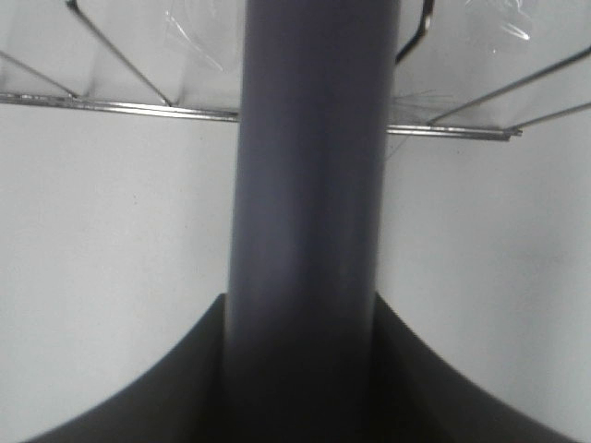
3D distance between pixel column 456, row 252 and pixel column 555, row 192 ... 5 centimeters
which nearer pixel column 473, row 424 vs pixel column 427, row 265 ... pixel column 473, row 424
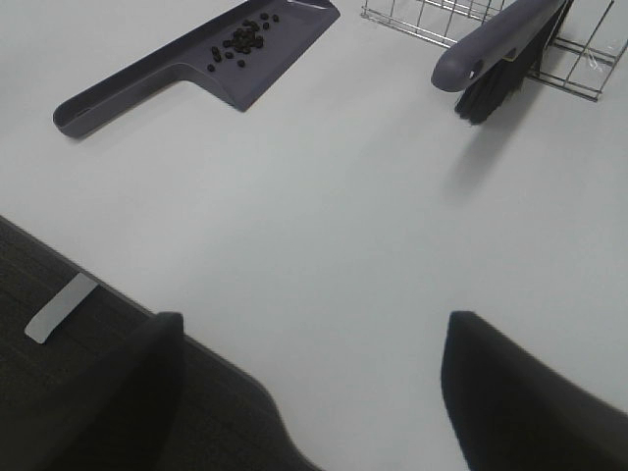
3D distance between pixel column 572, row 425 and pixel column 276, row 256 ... 35 centimeters
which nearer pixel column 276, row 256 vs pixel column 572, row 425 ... pixel column 572, row 425
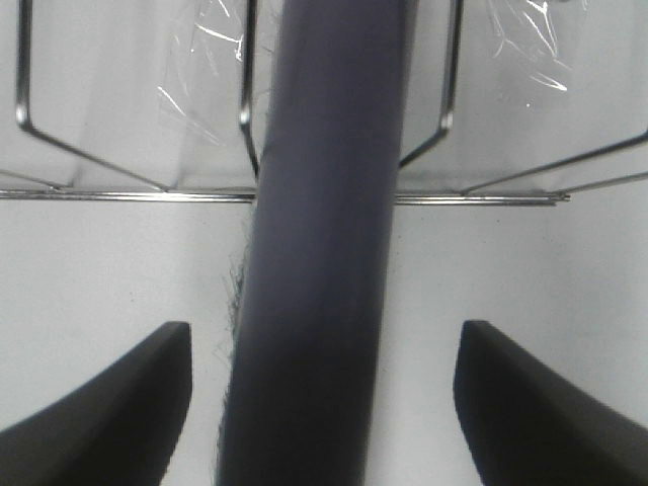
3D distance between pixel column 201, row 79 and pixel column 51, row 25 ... 6 centimeters
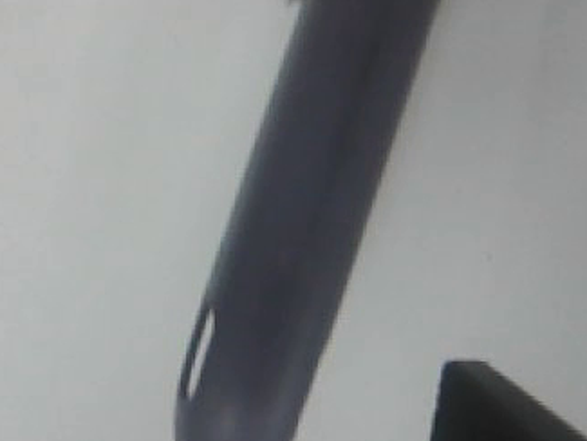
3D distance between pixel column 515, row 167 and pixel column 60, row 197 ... 16 centimeters
